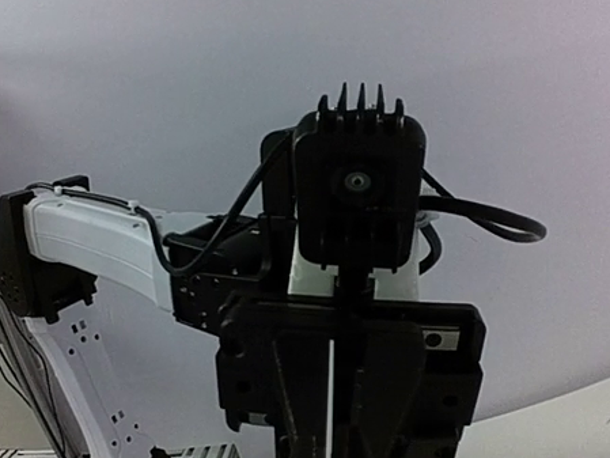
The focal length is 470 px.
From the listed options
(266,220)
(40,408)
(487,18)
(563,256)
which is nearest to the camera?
(266,220)

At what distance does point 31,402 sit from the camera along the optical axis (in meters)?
0.664

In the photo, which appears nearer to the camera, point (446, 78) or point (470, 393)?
point (470, 393)

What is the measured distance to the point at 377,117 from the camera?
4.60 inches

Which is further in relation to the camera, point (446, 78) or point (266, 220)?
point (446, 78)

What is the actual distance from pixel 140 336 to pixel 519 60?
658 millimetres

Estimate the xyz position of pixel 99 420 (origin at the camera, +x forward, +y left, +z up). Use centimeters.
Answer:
(41.6, 20.8, -19.4)

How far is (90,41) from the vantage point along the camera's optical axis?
1.866ft

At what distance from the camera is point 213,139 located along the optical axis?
1.914 ft

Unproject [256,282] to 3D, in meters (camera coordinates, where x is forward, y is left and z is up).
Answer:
(0.248, 0.026, -0.028)

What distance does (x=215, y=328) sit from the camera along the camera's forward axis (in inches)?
10.42

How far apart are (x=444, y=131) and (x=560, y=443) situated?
433mm

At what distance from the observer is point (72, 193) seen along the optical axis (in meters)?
0.375

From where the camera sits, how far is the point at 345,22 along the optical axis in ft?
1.778

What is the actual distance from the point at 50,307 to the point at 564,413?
64.2 cm

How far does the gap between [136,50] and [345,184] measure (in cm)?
54.7

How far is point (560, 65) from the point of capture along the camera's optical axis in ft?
1.756

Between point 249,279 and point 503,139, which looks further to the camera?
point 503,139

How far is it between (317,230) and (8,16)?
0.707m

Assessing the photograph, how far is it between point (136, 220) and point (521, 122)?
48.5 centimetres

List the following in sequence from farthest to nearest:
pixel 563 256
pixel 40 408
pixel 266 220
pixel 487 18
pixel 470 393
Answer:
pixel 40 408
pixel 563 256
pixel 487 18
pixel 266 220
pixel 470 393

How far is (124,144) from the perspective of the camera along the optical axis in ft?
1.949

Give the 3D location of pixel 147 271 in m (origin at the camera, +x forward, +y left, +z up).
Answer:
(0.295, 0.104, -0.028)
